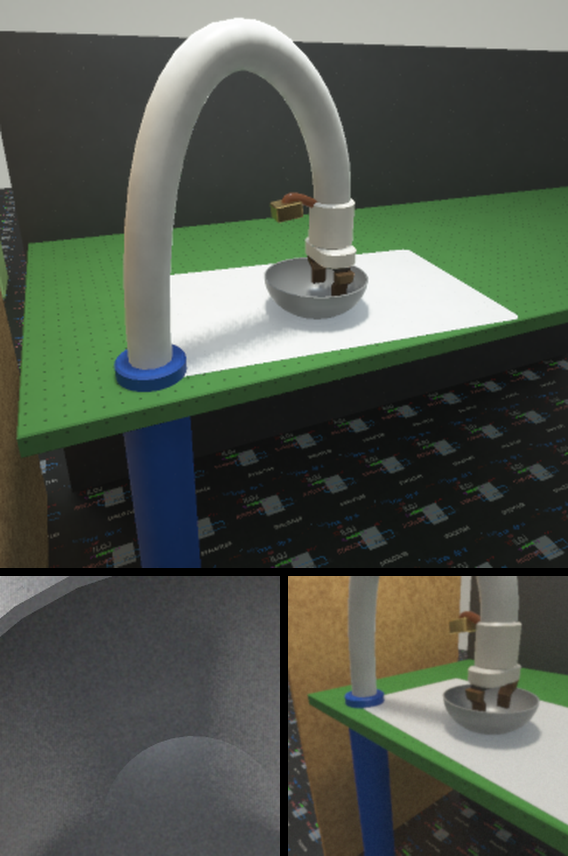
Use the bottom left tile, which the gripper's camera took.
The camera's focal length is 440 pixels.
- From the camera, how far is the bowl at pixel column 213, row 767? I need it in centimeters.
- 16.0 cm
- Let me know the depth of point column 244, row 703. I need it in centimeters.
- 15.4 cm
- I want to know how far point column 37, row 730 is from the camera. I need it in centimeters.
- 14.4 cm
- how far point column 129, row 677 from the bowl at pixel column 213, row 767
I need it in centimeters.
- 4.5 cm
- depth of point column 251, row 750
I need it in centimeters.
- 15.8 cm
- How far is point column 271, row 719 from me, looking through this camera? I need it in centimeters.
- 15.4 cm
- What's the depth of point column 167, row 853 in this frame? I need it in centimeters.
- 16.3 cm
